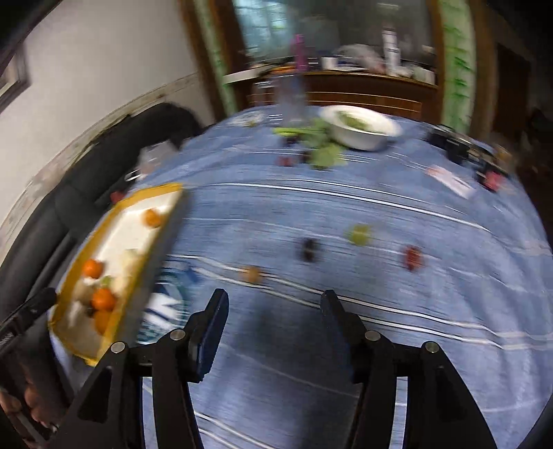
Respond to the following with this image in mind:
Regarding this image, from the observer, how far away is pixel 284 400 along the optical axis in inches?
5.47

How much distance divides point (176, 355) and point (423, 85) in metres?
1.189

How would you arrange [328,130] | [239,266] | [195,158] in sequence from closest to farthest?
[239,266]
[328,130]
[195,158]

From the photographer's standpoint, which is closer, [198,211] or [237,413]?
[237,413]

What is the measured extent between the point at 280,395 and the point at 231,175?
0.337m

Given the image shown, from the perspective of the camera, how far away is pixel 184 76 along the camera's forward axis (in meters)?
1.194

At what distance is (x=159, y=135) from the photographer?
1.029 metres

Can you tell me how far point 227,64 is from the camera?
0.988 meters

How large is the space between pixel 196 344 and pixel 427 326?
0.651ft

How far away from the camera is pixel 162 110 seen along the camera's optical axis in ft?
3.330

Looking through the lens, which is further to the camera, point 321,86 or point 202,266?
point 321,86

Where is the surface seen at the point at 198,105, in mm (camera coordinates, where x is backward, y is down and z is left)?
(-1400, -1076, 602)

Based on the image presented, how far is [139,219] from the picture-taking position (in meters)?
0.346

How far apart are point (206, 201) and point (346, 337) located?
1.024 ft

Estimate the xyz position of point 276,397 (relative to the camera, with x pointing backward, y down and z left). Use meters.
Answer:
(-0.142, 0.135, -0.003)

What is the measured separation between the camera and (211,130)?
574 millimetres

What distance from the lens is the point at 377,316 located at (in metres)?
0.172

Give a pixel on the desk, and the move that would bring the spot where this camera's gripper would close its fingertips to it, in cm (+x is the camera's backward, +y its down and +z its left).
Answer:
(288, 345), offset (-4.4, 6.0, -1.3)
